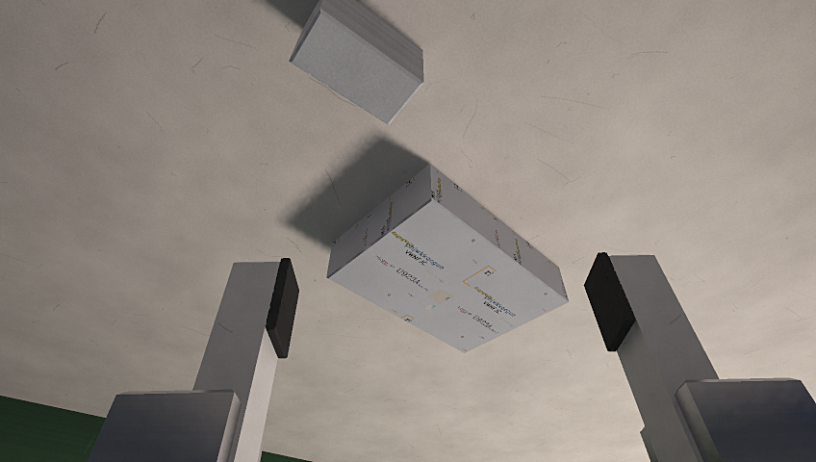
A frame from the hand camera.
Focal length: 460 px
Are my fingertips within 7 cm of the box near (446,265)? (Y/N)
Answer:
N
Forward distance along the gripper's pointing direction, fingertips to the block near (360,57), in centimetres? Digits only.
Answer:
7.8
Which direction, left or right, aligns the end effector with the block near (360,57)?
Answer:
left
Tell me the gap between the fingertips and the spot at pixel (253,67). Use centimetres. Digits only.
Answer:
12.9
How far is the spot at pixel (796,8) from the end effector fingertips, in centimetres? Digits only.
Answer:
17.4
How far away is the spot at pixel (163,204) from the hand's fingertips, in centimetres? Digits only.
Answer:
19.0
